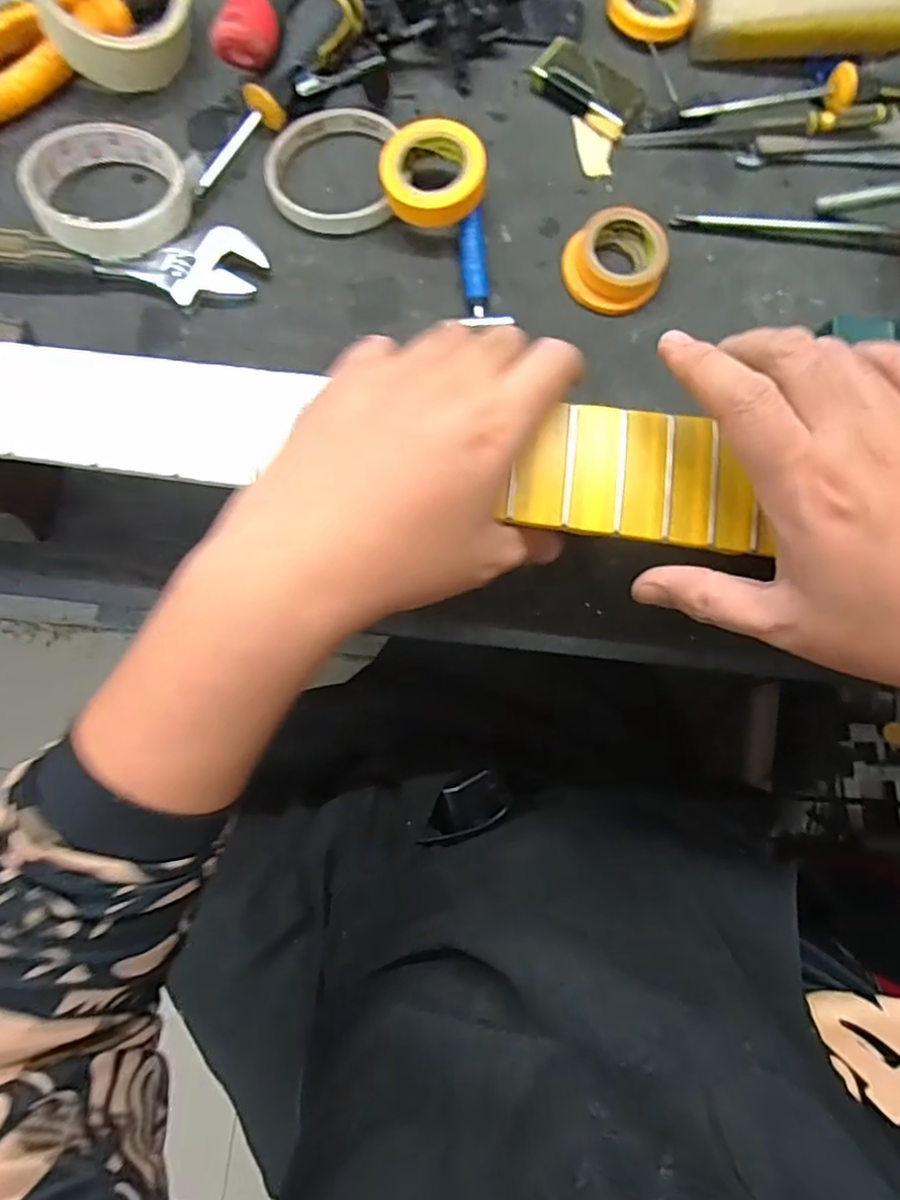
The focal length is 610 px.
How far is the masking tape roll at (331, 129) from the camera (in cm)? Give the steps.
Edge pixels: (269, 195), (384, 196)
True size ≈ 7.1 cm
Size in the image = √((384 − 269)² + (196 − 195)²) = 115 px
Depth = focal length × true size ÷ size in the image = 610 × 7.1 ÷ 115 = 37.7 cm
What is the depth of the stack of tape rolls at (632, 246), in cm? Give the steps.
Edge pixels: (617, 206), (617, 316)
True size ≈ 6.7 cm
Size in the image = 316 − 206 = 110 px
Depth = focal length × true size ÷ size in the image = 610 × 6.7 ÷ 110 = 37.2 cm
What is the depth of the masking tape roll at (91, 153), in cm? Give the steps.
Edge pixels: (19, 191), (192, 191)
True size ≈ 10.2 cm
Size in the image = 192 − 19 = 173 px
Depth = focal length × true size ÷ size in the image = 610 × 10.2 ÷ 173 = 36.0 cm
